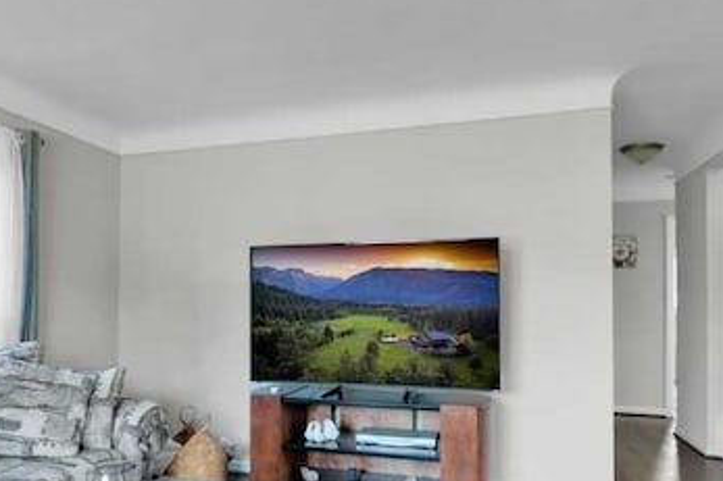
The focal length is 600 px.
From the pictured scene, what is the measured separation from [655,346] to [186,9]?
19.8 ft

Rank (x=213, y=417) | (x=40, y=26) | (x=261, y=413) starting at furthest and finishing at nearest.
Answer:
(x=213, y=417), (x=261, y=413), (x=40, y=26)

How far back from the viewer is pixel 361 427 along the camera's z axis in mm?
3605

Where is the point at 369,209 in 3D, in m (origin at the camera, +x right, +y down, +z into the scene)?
(0.04, -0.19, 3.94)

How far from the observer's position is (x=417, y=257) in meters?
3.51

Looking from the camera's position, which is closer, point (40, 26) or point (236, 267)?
point (40, 26)

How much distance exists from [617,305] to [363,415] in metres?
4.35

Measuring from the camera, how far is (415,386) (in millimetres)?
3477

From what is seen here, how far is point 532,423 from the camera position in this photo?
3.56 metres

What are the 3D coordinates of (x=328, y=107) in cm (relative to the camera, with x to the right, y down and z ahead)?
(-23, -84, 396)

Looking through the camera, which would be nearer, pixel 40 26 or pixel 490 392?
pixel 40 26

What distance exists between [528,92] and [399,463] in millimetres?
2321

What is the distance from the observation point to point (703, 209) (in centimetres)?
498

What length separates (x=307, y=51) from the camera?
3.15 meters

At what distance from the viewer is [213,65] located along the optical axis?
329 centimetres

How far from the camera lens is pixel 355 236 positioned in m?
3.94

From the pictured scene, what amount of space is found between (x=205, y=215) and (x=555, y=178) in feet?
7.58

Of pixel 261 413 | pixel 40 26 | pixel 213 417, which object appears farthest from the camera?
pixel 213 417

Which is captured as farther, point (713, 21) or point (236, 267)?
point (236, 267)

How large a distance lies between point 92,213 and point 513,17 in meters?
2.97

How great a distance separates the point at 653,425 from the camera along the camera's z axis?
19.9 ft

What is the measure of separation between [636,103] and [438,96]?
128 cm

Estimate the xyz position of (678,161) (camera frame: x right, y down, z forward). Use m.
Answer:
(2.66, -0.64, 5.49)
